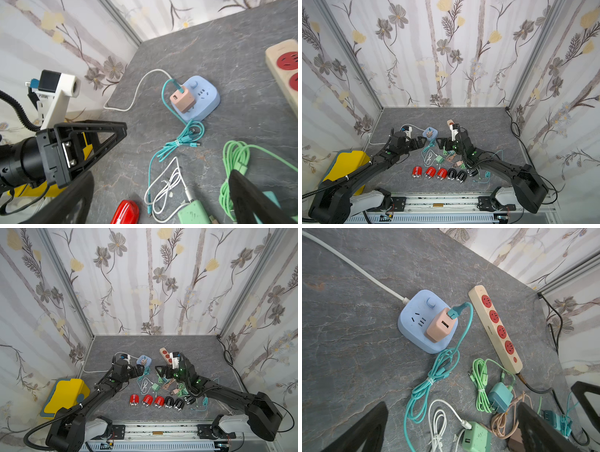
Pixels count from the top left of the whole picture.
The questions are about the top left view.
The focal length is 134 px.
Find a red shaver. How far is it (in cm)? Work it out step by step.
Pixel: (125, 214)
Edges: (115, 213), (139, 213)
Size in the image = 139 - 115 = 24 px
Actual size ≈ 5.0 cm
Distance from the camera = focal length * actual size / size in the image = 134 * 5.0 / 24 = 27.9 cm
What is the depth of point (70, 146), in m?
0.157
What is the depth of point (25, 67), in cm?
47.6
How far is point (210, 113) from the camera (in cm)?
30.3
